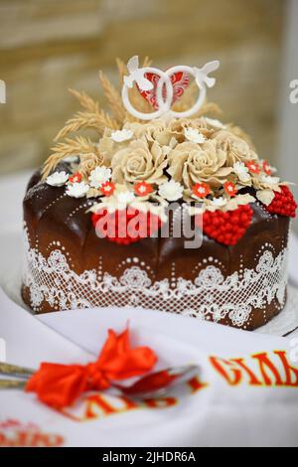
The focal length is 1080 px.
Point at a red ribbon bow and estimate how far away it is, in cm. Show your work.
Location: (90, 374)
Endpoints: (29, 391), (151, 350)
Apparent size = √((151 - 29)² + (391 - 350)²) = 129 px
Physical size ≈ 12.6 cm
Depth = focal length · physical size / apparent size = 1080 · 12.6 / 129 = 105.5 cm
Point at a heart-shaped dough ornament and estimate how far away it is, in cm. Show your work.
Location: (176, 84)
Endpoints: (141, 94), (189, 79)
Apparent size = √((189 - 141)² + (94 - 79)²) = 50 px
Physical size ≈ 5.7 cm
Depth = focal length · physical size / apparent size = 1080 · 5.7 / 50 = 123.1 cm
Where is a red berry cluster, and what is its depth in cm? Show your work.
Location: (125, 225)
Endpoints: (93, 225), (161, 225)
Apparent size = 161 - 93 = 68 px
Physical size ≈ 7.0 cm
Depth = focal length · physical size / apparent size = 1080 · 7.0 / 68 = 111.2 cm
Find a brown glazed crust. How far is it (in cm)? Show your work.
Location: (151, 251)
Endpoints: (26, 224), (276, 255)
Apparent size = √((276 - 26)² + (255 - 224)²) = 252 px
Physical size ≈ 27.0 cm
Depth = focal length · physical size / apparent size = 1080 · 27.0 / 252 = 115.7 cm
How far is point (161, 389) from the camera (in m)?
1.041
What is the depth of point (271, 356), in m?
1.079
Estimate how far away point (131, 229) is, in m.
1.113
